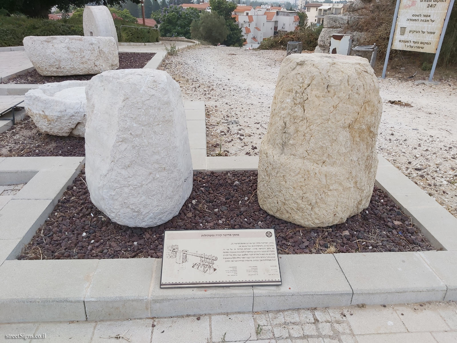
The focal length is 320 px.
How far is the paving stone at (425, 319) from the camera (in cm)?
228.3
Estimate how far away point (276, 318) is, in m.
2.289
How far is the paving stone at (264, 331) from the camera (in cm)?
217.6
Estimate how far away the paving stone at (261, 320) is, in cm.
227.3
